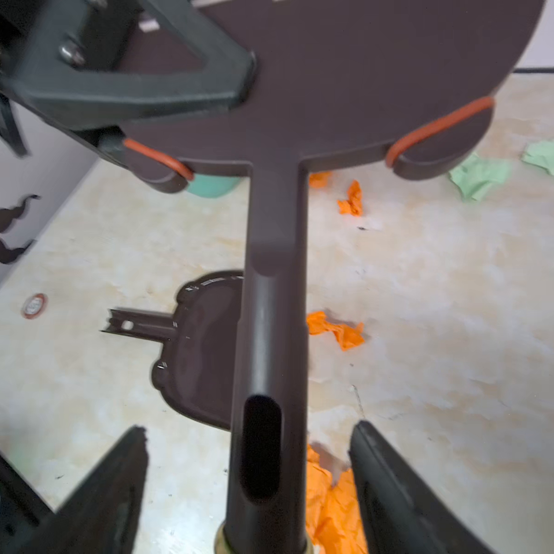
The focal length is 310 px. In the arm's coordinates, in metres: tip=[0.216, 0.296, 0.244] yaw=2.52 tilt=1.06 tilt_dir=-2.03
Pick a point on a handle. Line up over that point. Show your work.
Handle: pixel (268, 430)
Where the gripper would land: (244, 441)
Offset right in the picture ≈ 0.008 m
Offset up in the picture ≈ 0.002 m
Picture right, in the arm's axes = (cos(yaw), sin(yaw)) = (cos(2.52), sin(2.52)) = (-0.813, 0.582)
Picture up, in the arm's axes = (-sin(yaw), cos(yaw)) = (-0.582, -0.813)
Move = offset right · picture right + offset up · picture up = 0.008 · (-0.813, 0.582) + 0.002 · (-0.582, -0.813) = (-0.008, 0.003) m
Target = tip + move = (0.216, 0.296) + (-0.008, 0.003) = (0.208, 0.299) m
Distance to move = √((-0.008)² + 0.003²) = 0.009 m
Lined up before moving (within 0.02 m)? 0.009 < 0.02, so yes
